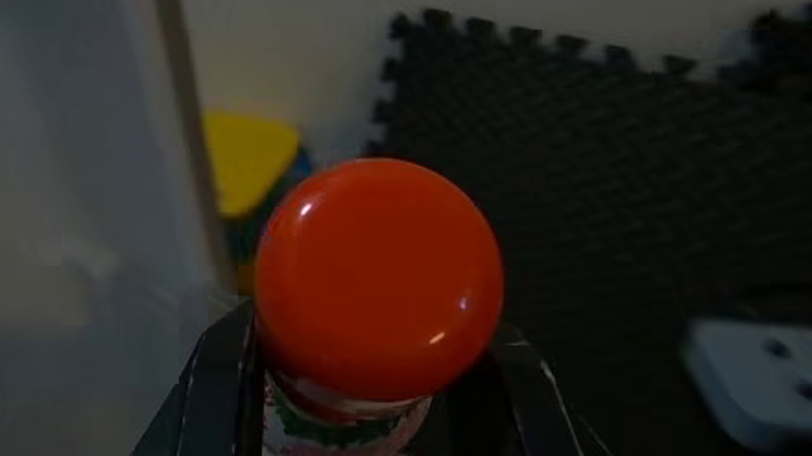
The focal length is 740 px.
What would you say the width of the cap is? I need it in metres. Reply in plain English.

My estimate is 0.028m.

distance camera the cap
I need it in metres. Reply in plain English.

Close to 0.082m.

